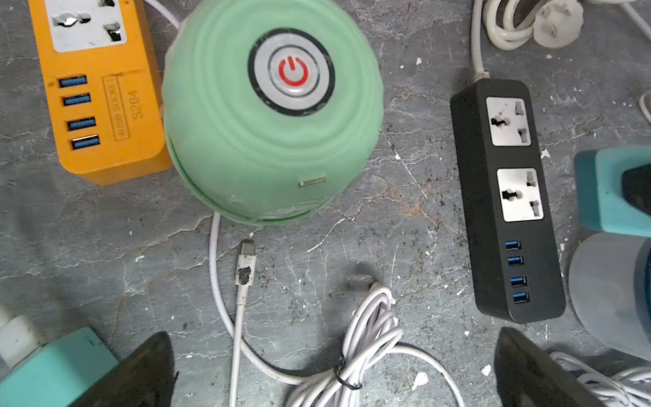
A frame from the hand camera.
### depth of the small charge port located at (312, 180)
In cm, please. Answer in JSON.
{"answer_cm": 10.8}

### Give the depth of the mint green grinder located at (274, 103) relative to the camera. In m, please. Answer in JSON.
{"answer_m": 0.103}

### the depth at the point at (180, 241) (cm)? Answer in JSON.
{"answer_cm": 20.0}

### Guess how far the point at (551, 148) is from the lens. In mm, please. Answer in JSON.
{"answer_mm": 274}

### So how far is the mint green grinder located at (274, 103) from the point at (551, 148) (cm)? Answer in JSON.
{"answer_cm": 27.4}

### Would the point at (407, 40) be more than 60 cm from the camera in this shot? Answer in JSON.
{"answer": false}

